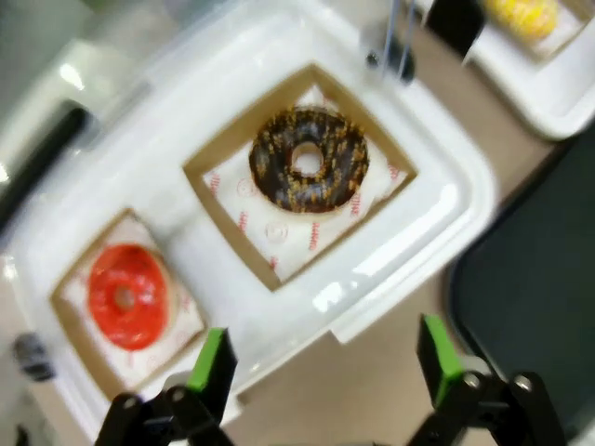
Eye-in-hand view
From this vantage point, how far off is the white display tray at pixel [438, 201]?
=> approximately 26.2cm
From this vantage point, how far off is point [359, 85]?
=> approximately 28.5cm
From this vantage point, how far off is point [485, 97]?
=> approximately 27.2cm
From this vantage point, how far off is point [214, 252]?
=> approximately 28.4cm
